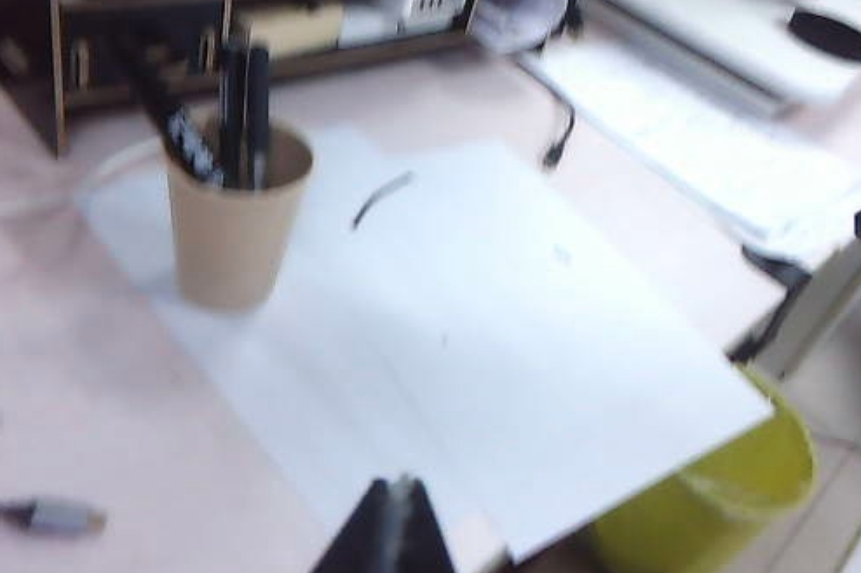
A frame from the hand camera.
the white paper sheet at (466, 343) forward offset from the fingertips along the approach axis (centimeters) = 29.9
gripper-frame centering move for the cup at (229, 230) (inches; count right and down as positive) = -4.6, 5.0
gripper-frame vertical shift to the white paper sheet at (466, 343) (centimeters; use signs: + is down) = 22.6
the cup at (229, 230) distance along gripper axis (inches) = 10.5
